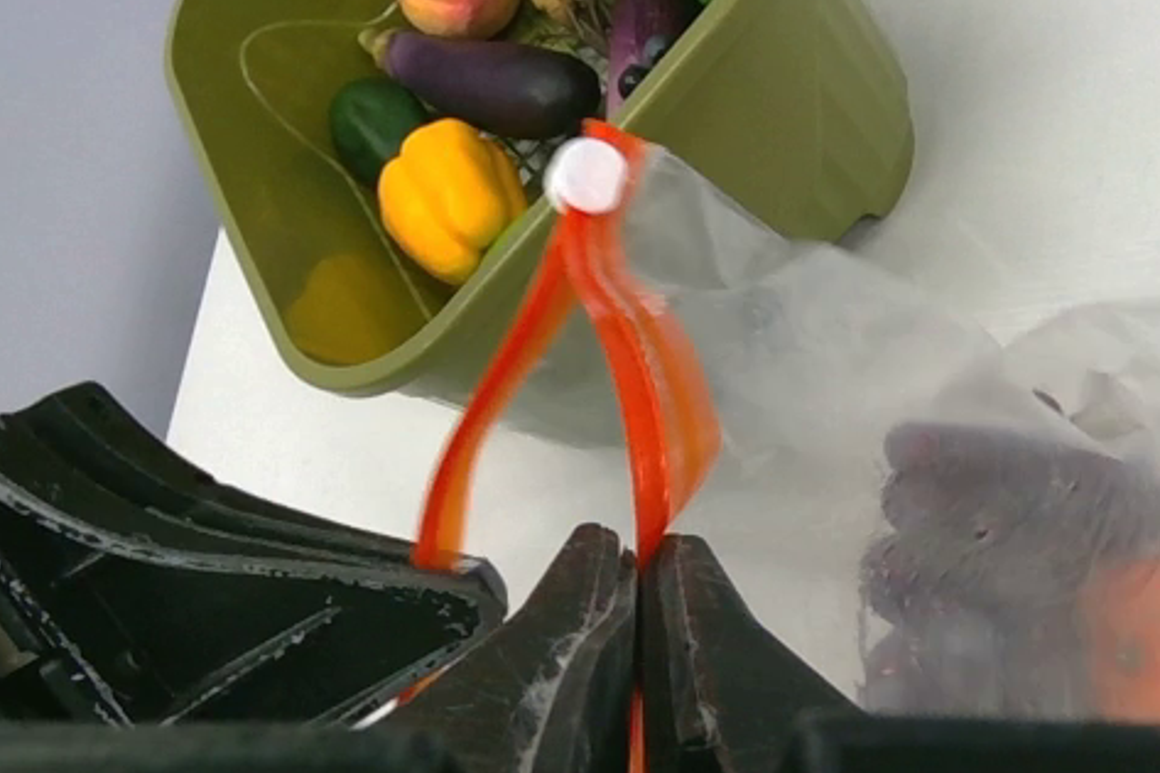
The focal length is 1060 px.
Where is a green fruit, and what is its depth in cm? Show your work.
Position in the image: (378, 111)
Edge pixels: (340, 157), (400, 86)
Size in pixels = sqrt((400 - 340)**2 + (157 - 86)**2) = 93 px
True size ~ 5.5 cm
Distance = focal length * true size / size in pixels = 1060 * 5.5 / 93 = 62.7 cm
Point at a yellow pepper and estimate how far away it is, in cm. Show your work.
Position in the image: (452, 199)
Edge pixels: (403, 248), (489, 144)
Size in pixels = sqrt((489 - 403)**2 + (248 - 144)**2) = 135 px
True size ~ 7.0 cm
Distance = focal length * true size / size in pixels = 1060 * 7.0 / 135 = 55.0 cm
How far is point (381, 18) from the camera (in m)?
0.67
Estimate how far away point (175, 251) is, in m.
0.85
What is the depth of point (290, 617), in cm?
23.6
